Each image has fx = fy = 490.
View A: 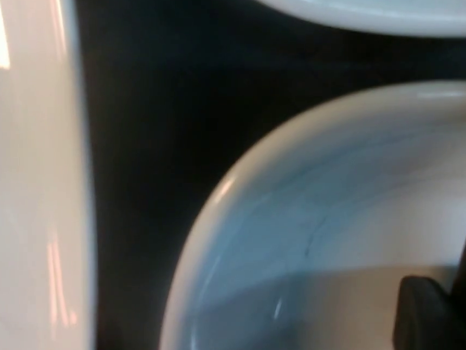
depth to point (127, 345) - 13 centimeters
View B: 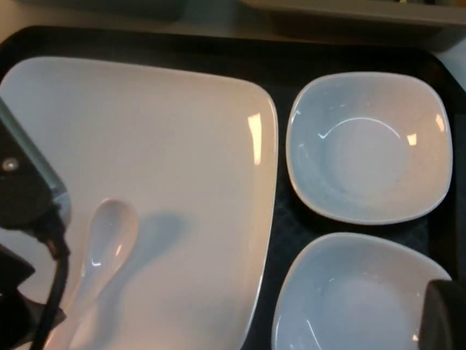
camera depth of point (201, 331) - 37 centimeters
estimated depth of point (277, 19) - 40 centimeters
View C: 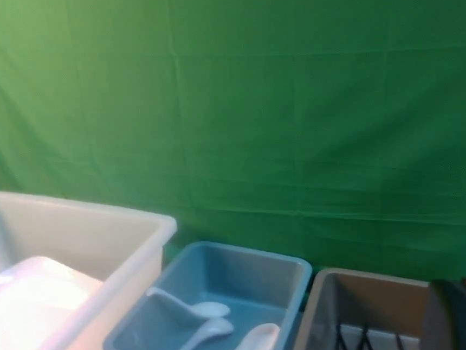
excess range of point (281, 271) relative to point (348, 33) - 16 centimeters
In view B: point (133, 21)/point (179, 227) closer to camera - point (179, 227)
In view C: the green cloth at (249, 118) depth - 79 centimeters
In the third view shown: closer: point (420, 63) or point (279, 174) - point (420, 63)
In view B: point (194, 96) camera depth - 42 centimeters
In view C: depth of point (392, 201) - 74 centimeters
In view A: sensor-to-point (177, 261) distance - 12 centimeters
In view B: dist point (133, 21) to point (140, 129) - 11 centimeters
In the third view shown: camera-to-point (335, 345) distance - 77 centimeters
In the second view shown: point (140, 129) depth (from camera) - 42 centimeters
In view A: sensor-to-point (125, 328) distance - 13 centimeters
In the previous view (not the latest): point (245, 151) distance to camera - 41 centimeters
